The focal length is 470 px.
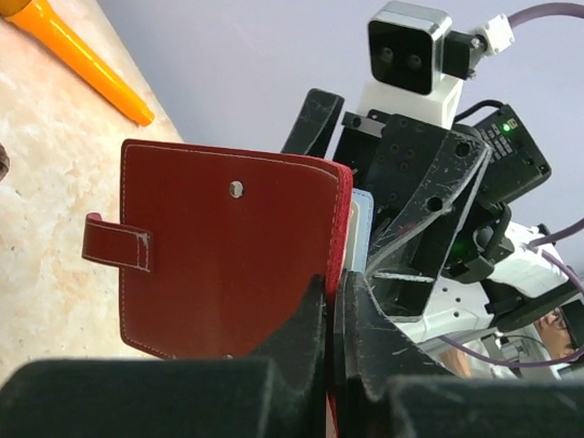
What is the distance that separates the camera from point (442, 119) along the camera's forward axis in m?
0.261

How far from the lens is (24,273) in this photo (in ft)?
1.370

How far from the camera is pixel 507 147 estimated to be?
29.6cm

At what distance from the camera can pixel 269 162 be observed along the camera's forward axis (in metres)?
0.150

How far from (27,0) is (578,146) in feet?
2.668

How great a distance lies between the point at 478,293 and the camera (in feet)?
1.882

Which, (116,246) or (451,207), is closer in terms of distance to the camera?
(116,246)

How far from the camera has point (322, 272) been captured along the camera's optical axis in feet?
0.467

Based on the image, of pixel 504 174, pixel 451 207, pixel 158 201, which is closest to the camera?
pixel 158 201

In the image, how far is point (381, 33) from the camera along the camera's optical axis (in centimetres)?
25.6

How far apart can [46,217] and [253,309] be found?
0.380m

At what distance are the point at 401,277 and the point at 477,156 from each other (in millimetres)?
73

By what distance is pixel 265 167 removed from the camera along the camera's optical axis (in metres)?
0.150

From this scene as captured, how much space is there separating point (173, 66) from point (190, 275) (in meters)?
0.727

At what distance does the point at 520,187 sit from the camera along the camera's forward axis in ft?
1.000

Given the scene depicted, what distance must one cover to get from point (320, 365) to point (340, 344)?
12 mm

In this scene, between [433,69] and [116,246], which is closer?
[116,246]

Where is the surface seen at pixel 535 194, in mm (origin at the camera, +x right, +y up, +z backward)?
(441, 44, -800)

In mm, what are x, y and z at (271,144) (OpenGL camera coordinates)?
(-35, 134, -845)

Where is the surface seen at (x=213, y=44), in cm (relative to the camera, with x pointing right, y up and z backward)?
(-13.0, 29.2, -79.9)

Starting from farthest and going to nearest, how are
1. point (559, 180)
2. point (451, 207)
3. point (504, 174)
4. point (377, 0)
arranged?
point (559, 180)
point (377, 0)
point (504, 174)
point (451, 207)

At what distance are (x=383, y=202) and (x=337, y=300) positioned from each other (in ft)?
0.446

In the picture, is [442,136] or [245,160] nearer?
[245,160]
